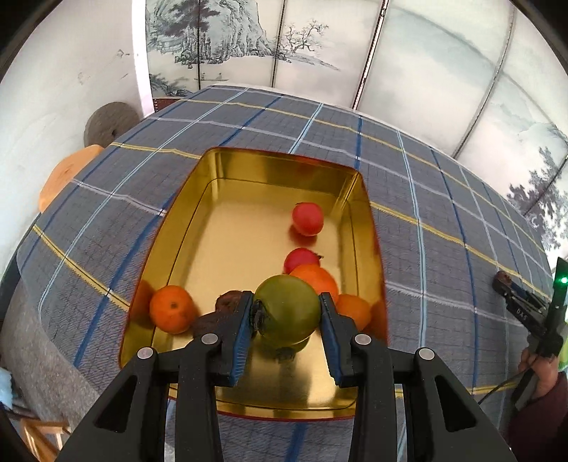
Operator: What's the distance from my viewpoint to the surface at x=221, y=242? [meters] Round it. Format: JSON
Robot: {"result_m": 0.21}
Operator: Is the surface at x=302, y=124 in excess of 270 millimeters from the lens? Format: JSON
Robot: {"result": true}
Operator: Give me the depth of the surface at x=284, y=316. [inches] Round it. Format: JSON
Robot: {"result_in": 4}
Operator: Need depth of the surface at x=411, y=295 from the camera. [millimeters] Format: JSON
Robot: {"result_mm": 201}
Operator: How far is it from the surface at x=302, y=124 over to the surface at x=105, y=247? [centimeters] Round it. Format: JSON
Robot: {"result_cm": 38}
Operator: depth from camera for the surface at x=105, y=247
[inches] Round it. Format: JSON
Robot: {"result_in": 7}
